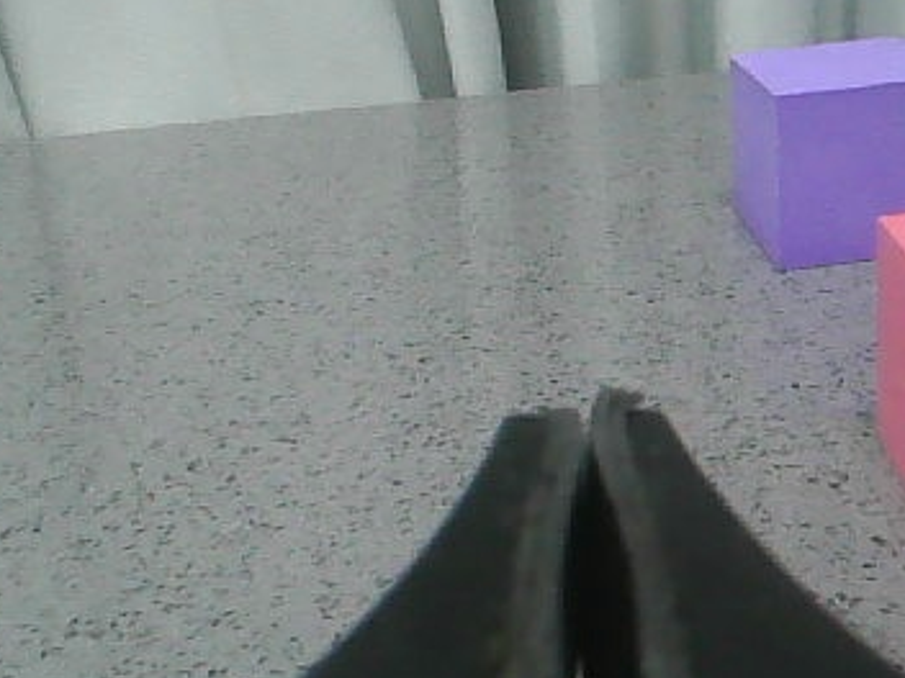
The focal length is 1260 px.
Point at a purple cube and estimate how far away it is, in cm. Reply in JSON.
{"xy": [849, 124], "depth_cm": 39.4}
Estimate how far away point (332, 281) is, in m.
0.433
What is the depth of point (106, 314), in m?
0.422
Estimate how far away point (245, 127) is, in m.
0.628
